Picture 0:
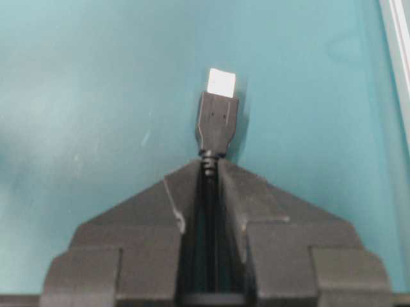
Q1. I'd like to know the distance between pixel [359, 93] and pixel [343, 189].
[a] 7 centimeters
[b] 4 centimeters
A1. b

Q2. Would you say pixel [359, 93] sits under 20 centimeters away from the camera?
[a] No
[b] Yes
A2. b

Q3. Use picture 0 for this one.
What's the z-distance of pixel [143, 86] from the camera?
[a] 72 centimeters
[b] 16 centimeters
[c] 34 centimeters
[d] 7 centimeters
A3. b

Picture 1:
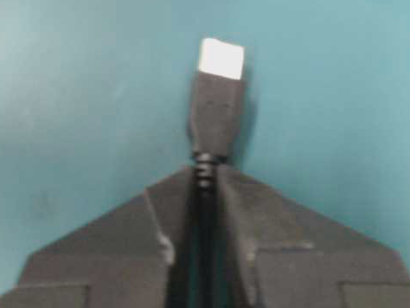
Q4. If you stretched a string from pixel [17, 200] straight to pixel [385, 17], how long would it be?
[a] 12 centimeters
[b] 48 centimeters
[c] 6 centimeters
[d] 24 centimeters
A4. a

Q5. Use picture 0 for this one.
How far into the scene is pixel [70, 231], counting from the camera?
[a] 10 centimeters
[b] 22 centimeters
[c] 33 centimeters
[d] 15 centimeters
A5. d

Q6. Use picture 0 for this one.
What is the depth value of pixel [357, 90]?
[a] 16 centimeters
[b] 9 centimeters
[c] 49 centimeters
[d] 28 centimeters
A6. a

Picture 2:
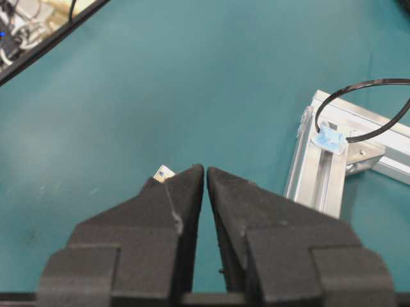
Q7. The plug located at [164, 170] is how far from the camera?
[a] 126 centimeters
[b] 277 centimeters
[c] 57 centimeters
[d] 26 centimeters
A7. d

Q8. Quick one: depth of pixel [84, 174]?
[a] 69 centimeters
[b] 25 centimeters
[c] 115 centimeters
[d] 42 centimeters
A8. b

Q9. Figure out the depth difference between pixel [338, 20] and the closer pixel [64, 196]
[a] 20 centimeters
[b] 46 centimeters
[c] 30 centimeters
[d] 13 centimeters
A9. a

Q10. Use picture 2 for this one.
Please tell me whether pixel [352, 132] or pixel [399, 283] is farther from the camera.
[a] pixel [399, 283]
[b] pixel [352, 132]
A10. b

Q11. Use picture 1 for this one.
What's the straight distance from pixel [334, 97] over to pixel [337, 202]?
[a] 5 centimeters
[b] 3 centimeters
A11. b

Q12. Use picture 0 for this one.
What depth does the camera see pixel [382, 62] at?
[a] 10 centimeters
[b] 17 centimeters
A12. b

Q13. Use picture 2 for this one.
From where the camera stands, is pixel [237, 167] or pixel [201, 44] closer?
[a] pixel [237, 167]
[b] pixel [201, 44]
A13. a

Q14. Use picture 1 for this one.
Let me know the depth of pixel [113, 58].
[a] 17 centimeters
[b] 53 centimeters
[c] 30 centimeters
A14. a

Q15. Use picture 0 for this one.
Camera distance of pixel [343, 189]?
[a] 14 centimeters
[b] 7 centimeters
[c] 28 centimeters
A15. a

